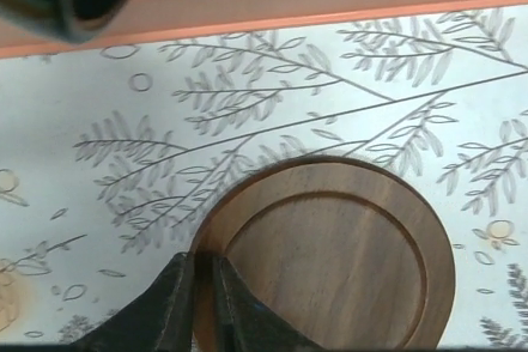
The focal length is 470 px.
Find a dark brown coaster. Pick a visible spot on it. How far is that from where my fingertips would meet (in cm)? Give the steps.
Where the fingertips would meet: pixel (203, 267), depth ≈ 14.9 cm
Dark brown coaster: pixel (334, 242), depth ≈ 15.2 cm
Forward = object depth − fingertip depth = 15.2 − 14.9 = 0.3 cm
Right of the fingertips ≈ 4.3 cm
Down from the fingertips ≈ -0.8 cm
Total distance = √(forward² + right² + down²) = √(0.3² + 4.3² + (-0.8)²) = 4.4 cm
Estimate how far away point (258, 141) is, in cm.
15.0
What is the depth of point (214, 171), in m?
0.152
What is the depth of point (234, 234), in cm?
15.1
